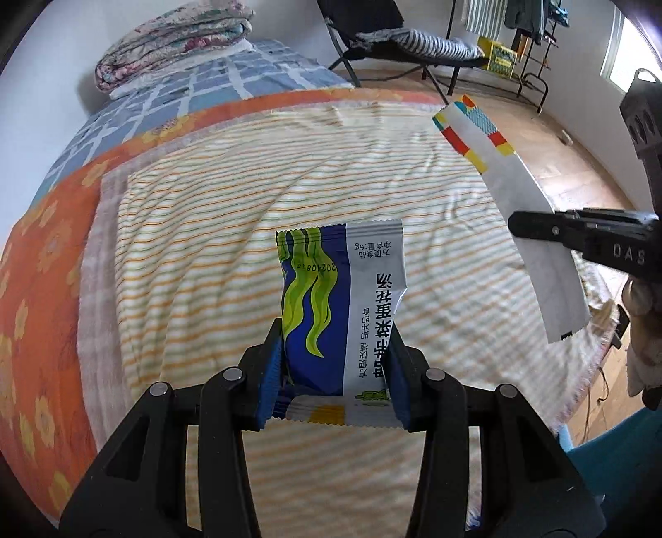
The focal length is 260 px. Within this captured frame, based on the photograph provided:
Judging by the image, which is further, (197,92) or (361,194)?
(197,92)

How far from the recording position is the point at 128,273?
6.99 inches

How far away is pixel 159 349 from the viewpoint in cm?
14.9

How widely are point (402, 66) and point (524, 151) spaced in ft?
3.474

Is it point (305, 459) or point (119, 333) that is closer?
point (305, 459)

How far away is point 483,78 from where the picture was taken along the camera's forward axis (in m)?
1.620

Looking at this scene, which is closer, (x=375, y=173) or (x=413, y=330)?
(x=413, y=330)

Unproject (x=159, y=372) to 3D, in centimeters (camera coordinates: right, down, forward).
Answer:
(-12.4, 8.0, 14.0)

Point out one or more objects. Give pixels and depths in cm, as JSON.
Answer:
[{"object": "striped blanket", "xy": [206, 232], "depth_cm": 20.6}, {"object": "blue-green snack packet", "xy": [339, 306], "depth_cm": 10.3}]

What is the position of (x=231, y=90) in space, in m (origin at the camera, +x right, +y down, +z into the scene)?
(-0.248, -0.425, 0.494)

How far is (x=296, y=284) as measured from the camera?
0.110 metres

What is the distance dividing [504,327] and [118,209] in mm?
424

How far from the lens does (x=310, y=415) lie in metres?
0.091

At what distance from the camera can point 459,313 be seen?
183 millimetres

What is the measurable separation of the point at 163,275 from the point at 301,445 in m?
0.168

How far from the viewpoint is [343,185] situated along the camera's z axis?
9.75 inches

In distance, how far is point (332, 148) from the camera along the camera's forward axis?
28.3 cm

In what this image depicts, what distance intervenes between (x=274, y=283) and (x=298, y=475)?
0.139 meters
